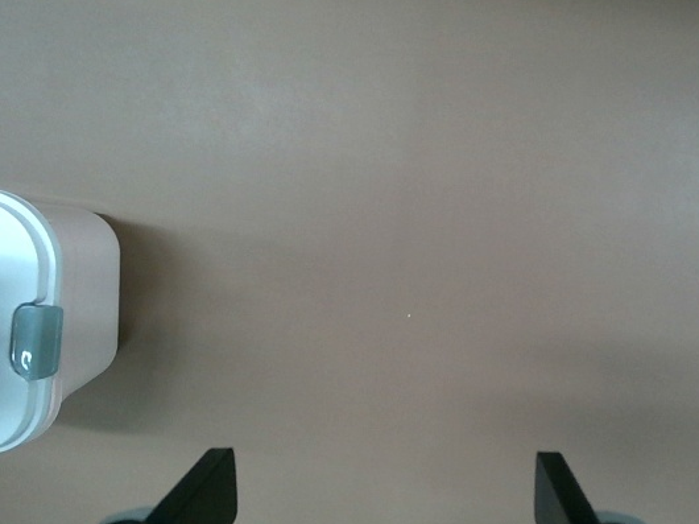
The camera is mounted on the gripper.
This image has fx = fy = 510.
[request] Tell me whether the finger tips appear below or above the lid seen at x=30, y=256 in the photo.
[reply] below
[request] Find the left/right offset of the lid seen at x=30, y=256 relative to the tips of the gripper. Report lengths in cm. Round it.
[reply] left 32 centimeters
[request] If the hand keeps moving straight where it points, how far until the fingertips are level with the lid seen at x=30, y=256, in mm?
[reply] 275 millimeters
